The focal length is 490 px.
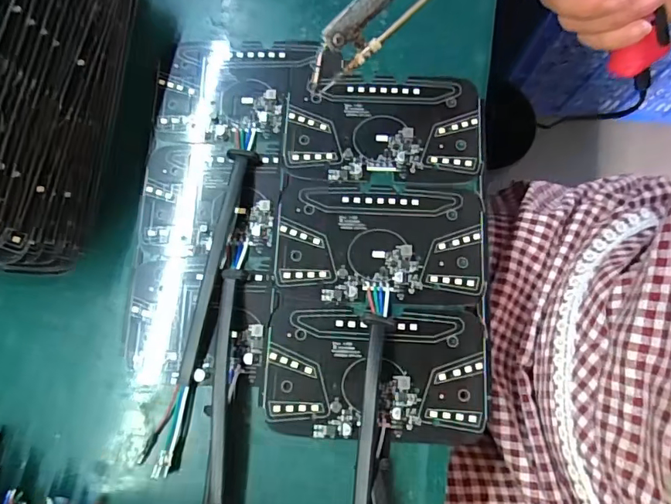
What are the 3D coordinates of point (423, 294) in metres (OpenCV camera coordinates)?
(0.054, 0.027, 0.303)

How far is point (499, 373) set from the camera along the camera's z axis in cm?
39.0

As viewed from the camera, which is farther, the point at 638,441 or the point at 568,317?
the point at 568,317

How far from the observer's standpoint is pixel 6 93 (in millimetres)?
254

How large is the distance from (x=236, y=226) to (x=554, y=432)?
27.4 centimetres

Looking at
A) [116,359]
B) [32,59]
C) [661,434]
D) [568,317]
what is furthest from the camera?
[568,317]

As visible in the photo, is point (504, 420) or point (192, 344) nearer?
point (192, 344)

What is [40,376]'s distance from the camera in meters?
0.298

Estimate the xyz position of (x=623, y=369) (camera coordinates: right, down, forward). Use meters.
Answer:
(0.170, 0.069, 0.288)

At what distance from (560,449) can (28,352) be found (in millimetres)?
364

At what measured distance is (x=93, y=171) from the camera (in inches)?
12.41

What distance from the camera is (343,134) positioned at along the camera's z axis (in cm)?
33.0

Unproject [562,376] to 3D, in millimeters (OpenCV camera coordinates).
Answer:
(164, 90, 354)

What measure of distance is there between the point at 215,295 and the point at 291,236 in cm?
6.0

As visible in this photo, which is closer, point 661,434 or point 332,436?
point 661,434

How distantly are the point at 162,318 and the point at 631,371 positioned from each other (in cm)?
28.1

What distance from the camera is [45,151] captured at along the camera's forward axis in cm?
28.2

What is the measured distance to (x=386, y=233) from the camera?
313 millimetres

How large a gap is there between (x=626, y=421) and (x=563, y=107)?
96.4cm

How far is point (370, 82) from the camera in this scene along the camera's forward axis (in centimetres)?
33.6

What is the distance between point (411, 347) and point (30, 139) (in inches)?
9.74

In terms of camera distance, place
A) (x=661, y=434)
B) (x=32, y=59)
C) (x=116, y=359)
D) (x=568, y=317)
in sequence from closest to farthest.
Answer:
1. (x=661, y=434)
2. (x=32, y=59)
3. (x=116, y=359)
4. (x=568, y=317)

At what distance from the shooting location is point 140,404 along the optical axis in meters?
0.295
